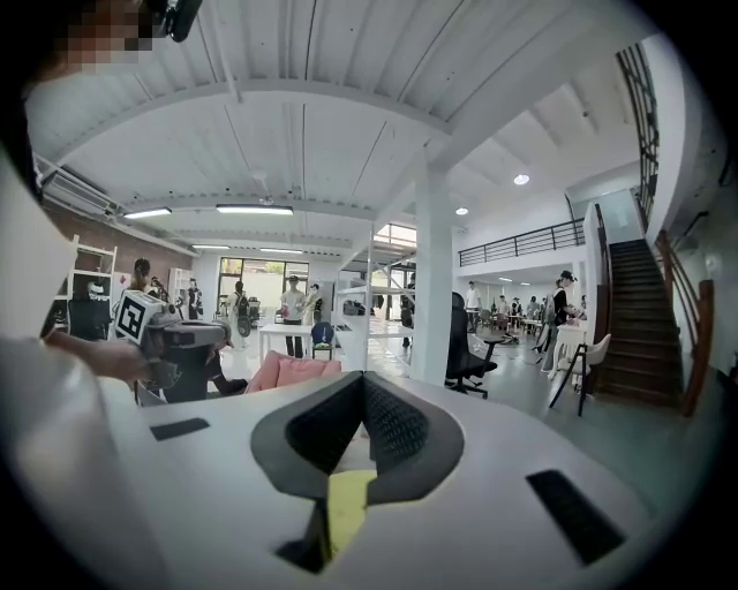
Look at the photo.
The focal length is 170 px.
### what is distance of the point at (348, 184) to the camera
223.2 centimeters

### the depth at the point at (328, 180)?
212.6 centimeters

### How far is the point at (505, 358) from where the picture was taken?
264.3 centimeters

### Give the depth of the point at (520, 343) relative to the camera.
341.1 centimeters

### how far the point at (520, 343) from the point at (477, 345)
117.3 centimeters

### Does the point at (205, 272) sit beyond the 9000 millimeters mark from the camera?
Nope

